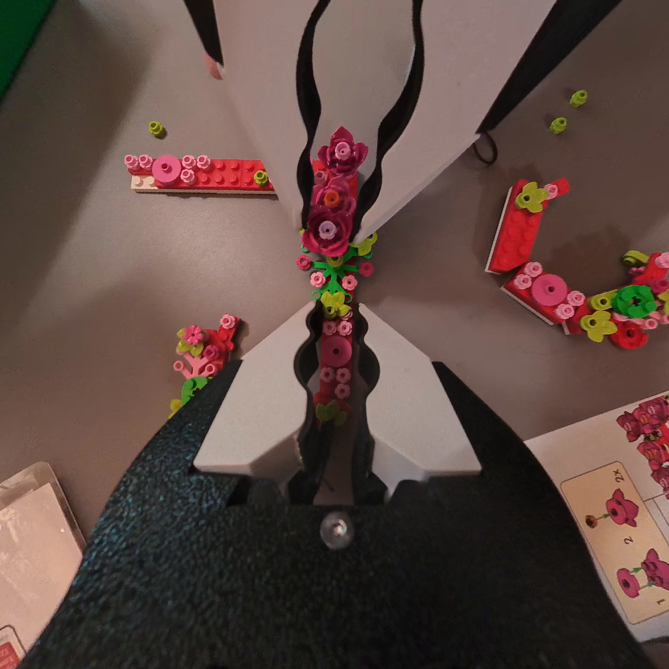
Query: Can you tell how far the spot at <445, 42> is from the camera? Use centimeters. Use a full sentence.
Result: The spot at <445, 42> sits 6.0 cm from the camera.
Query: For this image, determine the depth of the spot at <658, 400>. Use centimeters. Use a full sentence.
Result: The camera sees the spot at <658, 400> at a depth of 14.7 cm.
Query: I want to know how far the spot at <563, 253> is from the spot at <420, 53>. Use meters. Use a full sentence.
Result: From the spot at <563, 253> to the spot at <420, 53> it is 0.141 m.
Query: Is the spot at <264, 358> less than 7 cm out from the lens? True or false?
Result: False.
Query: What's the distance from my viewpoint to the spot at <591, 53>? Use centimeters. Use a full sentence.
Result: The z-distance from the camera to the spot at <591, 53> is 16.5 cm.
